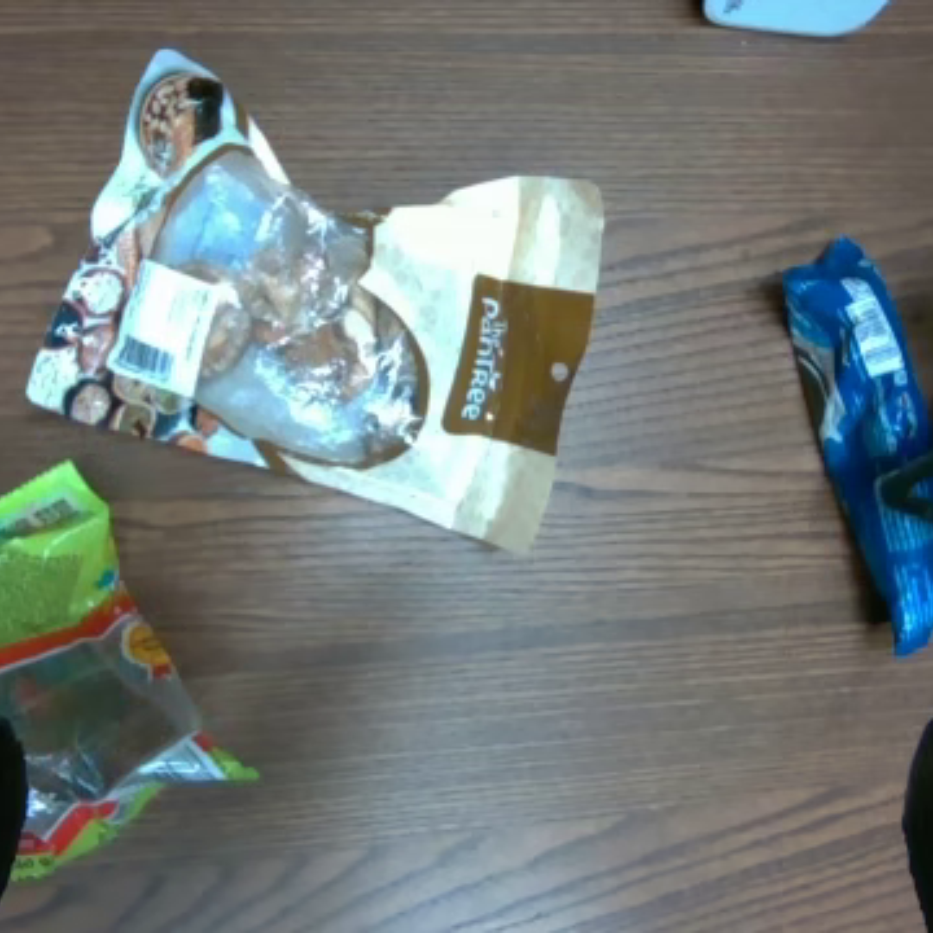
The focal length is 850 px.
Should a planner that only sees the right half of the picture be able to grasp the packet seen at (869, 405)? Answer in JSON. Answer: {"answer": "yes"}
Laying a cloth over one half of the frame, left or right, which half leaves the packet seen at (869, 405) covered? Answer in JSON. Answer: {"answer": "right"}
